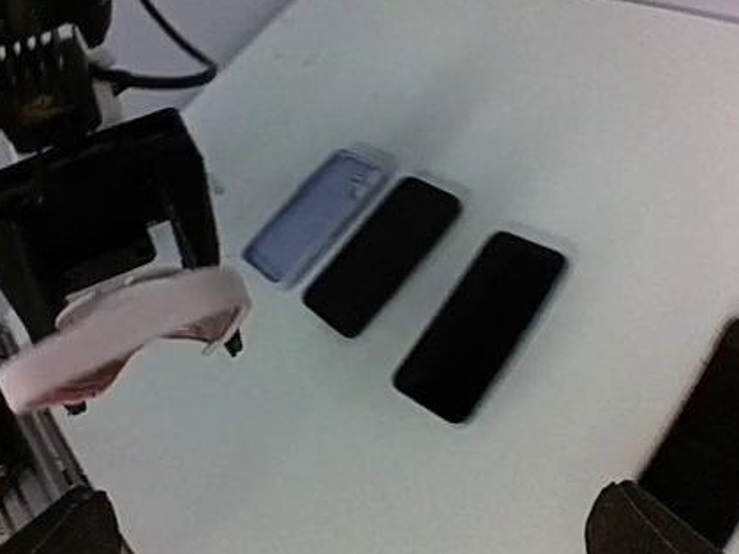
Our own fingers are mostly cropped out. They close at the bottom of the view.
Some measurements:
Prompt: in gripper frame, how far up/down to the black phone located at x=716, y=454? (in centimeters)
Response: down: 16.8 centimeters

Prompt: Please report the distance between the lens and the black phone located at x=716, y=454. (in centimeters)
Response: 29.6 centimeters

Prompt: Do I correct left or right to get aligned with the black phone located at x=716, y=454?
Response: right

